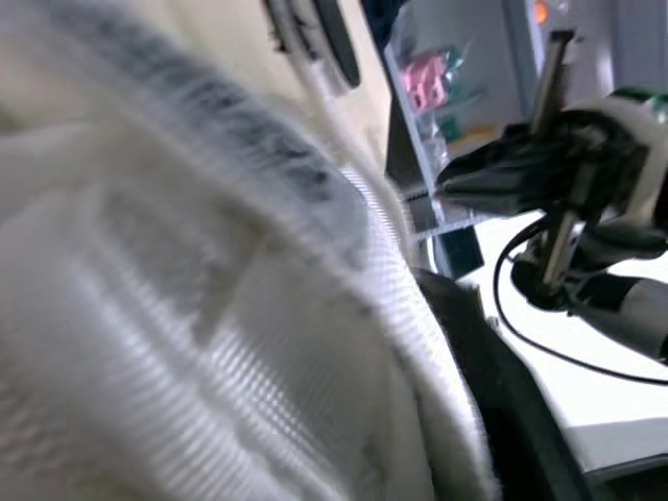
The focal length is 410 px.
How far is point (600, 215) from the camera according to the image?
19.0cm

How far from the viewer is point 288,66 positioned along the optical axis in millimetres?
243

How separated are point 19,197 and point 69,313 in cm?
2.4

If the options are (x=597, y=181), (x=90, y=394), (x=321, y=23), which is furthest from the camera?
(x=321, y=23)

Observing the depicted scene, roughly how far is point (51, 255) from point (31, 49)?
39 millimetres

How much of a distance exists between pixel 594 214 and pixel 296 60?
0.19 metres

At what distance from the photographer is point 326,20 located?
0.801 ft

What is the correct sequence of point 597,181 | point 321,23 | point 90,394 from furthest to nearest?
point 321,23 → point 597,181 → point 90,394

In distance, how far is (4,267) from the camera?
0.199 ft

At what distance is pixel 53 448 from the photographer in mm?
52

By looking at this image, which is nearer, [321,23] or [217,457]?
[217,457]

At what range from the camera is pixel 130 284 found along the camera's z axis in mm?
62

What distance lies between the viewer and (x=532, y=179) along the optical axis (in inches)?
7.28

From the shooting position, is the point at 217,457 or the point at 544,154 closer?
the point at 217,457

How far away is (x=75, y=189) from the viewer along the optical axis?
2.65 inches

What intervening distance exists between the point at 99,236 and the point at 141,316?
0.01 m

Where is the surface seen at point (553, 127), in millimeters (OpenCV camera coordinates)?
(107, -60, 199)

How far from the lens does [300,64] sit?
0.26m

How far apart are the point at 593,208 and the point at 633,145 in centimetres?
3.1

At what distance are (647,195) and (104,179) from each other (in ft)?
0.72

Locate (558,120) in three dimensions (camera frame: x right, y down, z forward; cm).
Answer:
(11.0, -6.3, 19.9)

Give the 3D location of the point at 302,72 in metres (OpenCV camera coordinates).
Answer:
(-0.021, -0.113, 0.259)
